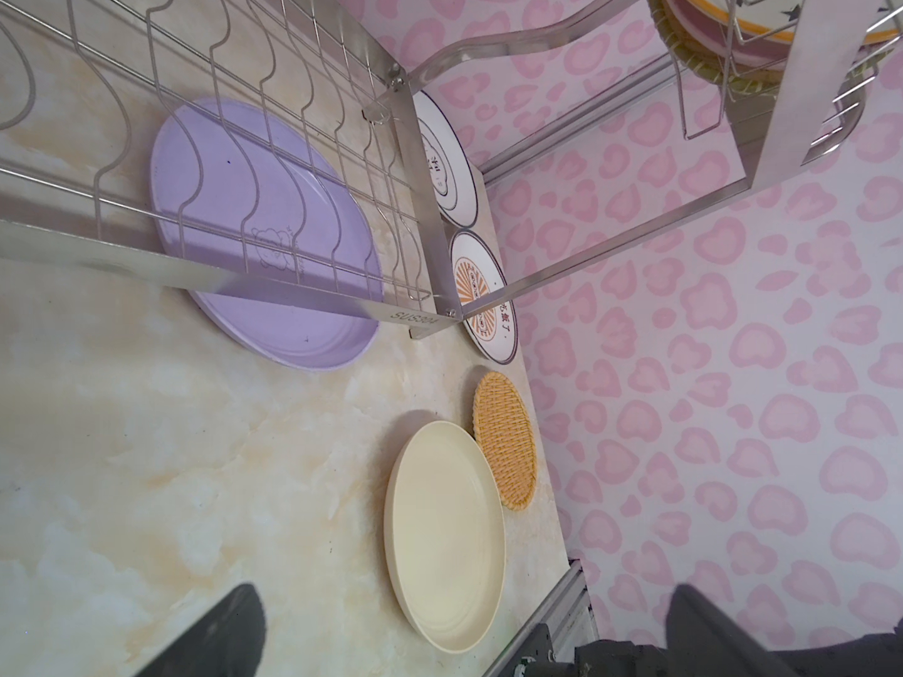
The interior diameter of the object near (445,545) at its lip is 18.3 cm.
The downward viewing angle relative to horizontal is 28 deg.
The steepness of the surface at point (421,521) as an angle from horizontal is 3 deg.
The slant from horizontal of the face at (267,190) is 12 deg.
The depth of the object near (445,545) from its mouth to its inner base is 1.9 cm.
